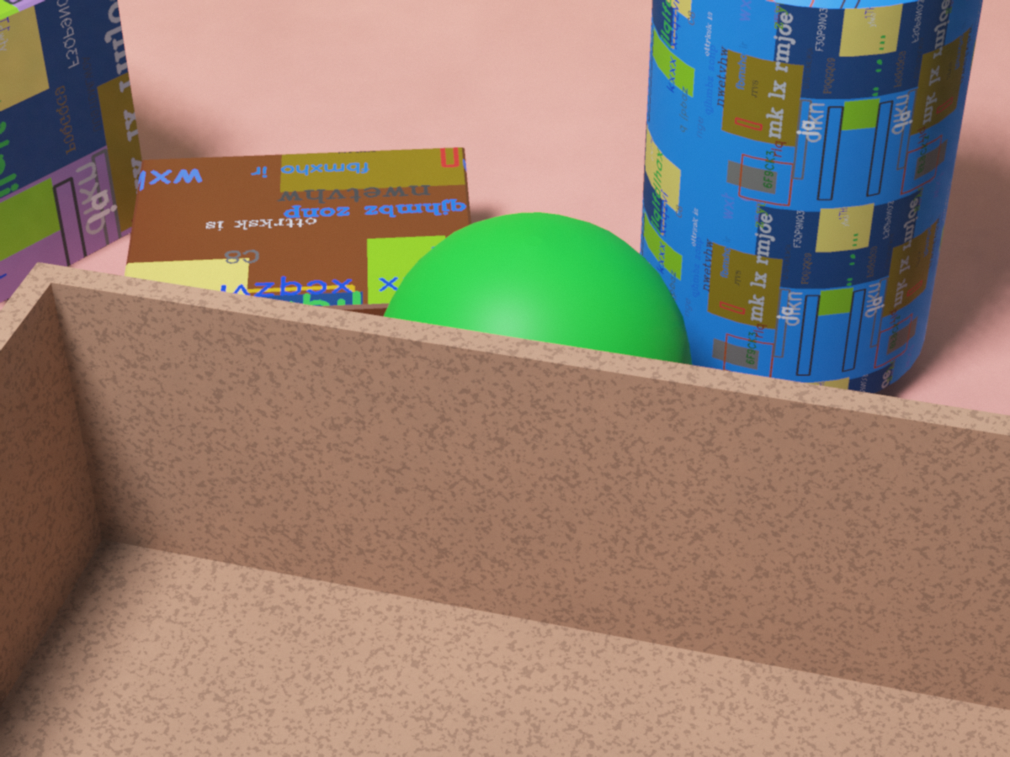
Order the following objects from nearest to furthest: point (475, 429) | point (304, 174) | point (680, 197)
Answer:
point (475, 429)
point (680, 197)
point (304, 174)

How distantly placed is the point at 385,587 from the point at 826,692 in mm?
97

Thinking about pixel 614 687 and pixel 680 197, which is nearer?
pixel 614 687

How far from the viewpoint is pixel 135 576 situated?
1.362 ft

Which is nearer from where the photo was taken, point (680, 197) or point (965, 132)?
point (680, 197)

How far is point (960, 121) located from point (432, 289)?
12.9 cm

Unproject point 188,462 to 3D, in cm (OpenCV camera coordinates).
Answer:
(-6.7, 1.8, 40.1)

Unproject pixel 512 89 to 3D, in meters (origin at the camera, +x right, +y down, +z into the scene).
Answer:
(0.002, -0.089, 0.582)

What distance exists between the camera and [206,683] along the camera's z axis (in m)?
0.391

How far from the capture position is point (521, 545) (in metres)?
0.391

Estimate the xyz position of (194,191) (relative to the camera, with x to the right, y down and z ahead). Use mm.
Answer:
(-81, -49, 489)

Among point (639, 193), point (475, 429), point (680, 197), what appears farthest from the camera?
point (639, 193)

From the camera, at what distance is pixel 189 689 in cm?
39.0

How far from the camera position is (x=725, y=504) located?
369 millimetres

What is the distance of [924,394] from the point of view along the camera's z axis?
18.42 inches

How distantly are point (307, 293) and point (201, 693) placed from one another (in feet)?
0.357

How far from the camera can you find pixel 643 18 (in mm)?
616

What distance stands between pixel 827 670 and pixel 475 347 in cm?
10.3

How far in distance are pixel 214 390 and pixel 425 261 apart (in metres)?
0.055

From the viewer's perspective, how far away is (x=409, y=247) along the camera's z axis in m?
0.469

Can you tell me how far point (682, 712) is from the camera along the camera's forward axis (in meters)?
0.384

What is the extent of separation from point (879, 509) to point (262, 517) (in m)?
0.132
